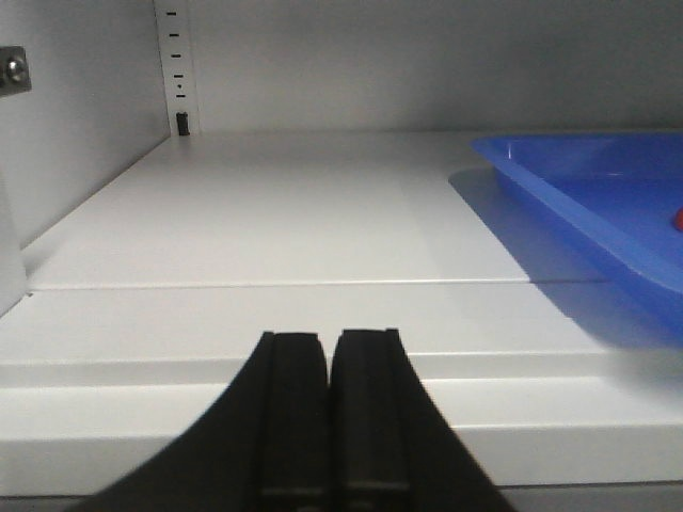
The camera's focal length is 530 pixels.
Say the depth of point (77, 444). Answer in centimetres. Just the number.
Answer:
16.9
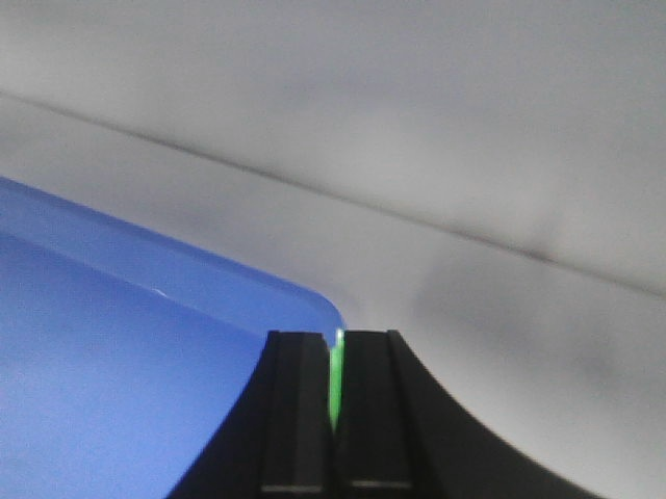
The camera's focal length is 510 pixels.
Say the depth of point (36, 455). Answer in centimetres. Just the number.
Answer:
23.9
